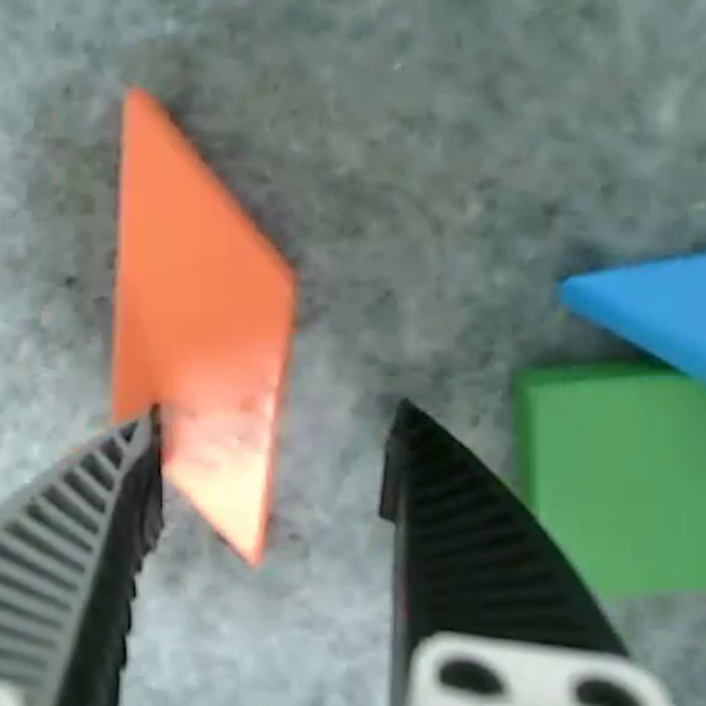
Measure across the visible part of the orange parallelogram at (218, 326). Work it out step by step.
Real size ~ 2.6 cm
Opposite edges: (114, 322), (292, 330)
Apparent size = sqrt((292 - 114)**2 + (330 - 322)**2) = 178 px
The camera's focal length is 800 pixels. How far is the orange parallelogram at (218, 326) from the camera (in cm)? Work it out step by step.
Depth = focal length * real size / apparent size = 800 * 2.6 / 178 = 11.7 cm
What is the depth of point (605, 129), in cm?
11.0
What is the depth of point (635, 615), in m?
0.14
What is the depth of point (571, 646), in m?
0.08
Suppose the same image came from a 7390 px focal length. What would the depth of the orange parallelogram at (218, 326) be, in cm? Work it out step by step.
Depth = focal length * real size / apparent size = 7390 * 2.6 / 178 = 107.9 cm
